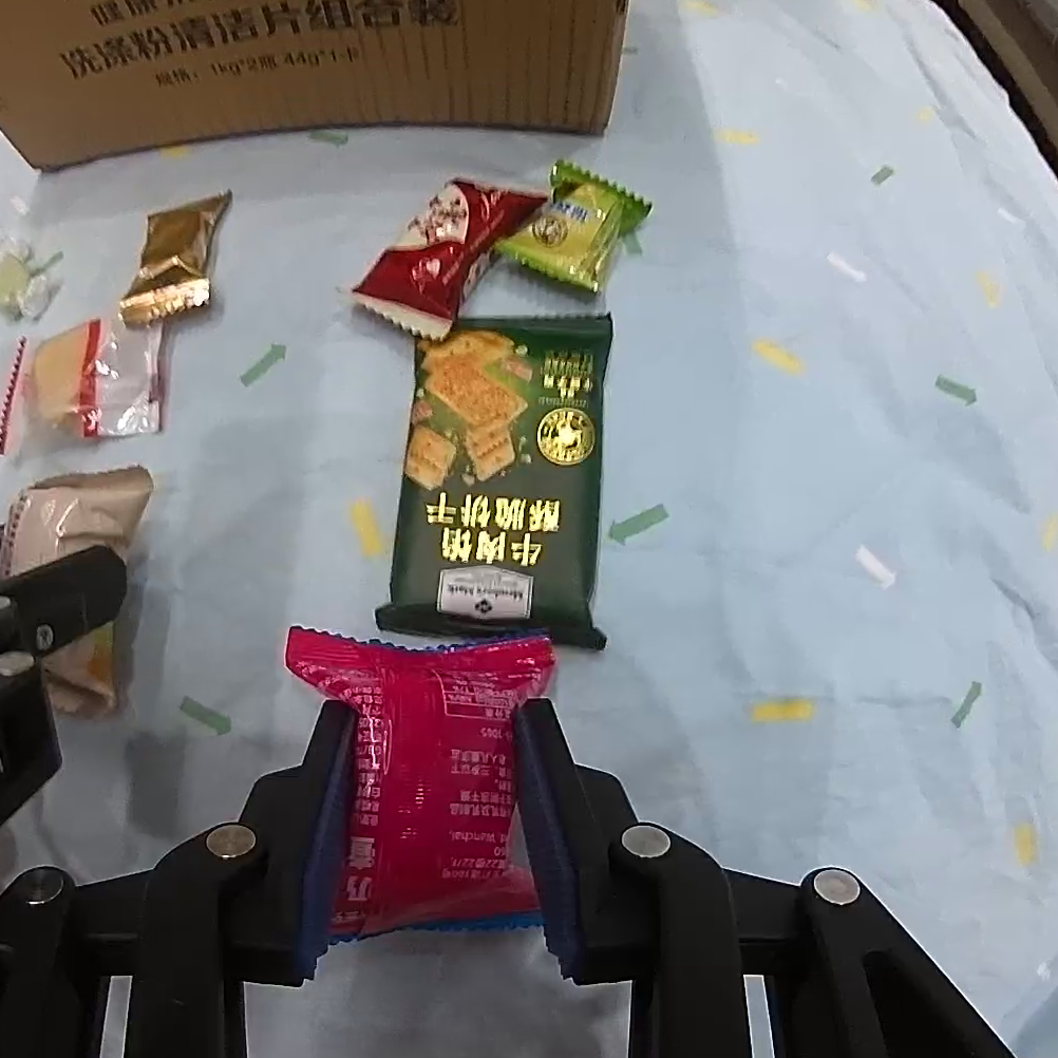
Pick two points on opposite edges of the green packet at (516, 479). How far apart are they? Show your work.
True span: about 4.6 cm
Endpoints: (403, 477), (599, 481)
Span in pixels = sqrt((599 - 403)^2 + (481 - 477)^2) = 196 px
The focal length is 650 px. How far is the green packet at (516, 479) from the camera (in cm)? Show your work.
Depth = focal length * true span / span in pixels = 650 * 4.6 / 196 = 15.3 cm
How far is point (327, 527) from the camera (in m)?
0.163
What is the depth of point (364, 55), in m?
0.158
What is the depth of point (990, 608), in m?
0.137
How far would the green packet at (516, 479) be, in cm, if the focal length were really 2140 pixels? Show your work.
Depth = focal length * true span / span in pixels = 2140 * 4.6 / 196 = 50.2 cm
